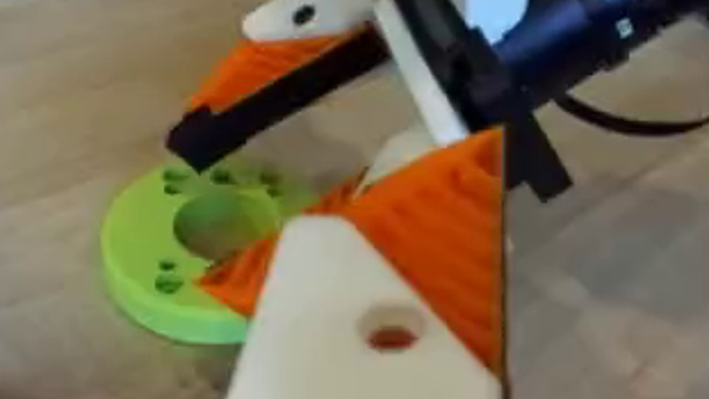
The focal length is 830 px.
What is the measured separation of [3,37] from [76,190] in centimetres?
11.8

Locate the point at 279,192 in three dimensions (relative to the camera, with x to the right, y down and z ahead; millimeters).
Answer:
(-32, -3, 373)

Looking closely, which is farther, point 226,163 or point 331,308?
point 226,163

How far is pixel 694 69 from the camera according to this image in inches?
21.59

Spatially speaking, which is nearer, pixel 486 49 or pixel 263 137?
pixel 486 49

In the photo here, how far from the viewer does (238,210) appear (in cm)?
37.0

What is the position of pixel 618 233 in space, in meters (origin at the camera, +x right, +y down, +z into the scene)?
(0.136, 0.018, 0.417)

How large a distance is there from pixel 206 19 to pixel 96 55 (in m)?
0.068

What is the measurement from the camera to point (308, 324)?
114 mm

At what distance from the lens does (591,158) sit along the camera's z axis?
456 millimetres

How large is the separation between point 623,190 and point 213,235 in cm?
21.8

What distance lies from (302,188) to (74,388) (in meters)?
0.121

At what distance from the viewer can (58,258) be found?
1.168 feet

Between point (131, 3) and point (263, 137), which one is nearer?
point (263, 137)

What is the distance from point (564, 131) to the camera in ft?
1.551

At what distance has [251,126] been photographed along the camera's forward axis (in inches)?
13.10

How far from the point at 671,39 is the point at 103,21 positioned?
380 mm

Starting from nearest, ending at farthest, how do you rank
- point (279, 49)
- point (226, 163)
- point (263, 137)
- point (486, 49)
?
1. point (486, 49)
2. point (279, 49)
3. point (226, 163)
4. point (263, 137)

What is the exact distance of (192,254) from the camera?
0.343 meters

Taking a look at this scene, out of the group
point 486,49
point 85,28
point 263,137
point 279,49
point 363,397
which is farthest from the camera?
point 85,28

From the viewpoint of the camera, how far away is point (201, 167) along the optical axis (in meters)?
0.339

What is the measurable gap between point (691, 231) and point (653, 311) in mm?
70

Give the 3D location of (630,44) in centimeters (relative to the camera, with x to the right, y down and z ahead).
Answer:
(9.7, -5.4, 27.8)
